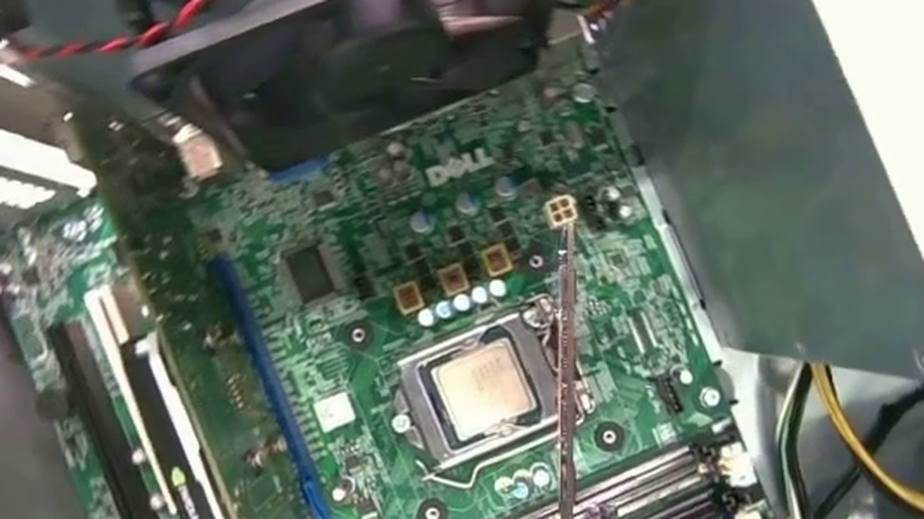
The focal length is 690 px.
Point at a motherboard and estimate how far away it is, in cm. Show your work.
Pixel: (291, 367)
Edge pixels: (49, 417), (696, 319)
Size in the image = √((696 - 49)² + (417 - 319)²) = 654 px
True size ≈ 25.1 cm
Depth = focal length · true size / size in the image = 690 · 25.1 / 654 = 26.5 cm
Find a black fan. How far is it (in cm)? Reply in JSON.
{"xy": [391, 25], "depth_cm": 15.9}
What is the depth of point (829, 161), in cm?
15.4
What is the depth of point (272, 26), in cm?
13.0
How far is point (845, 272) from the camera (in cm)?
16.8
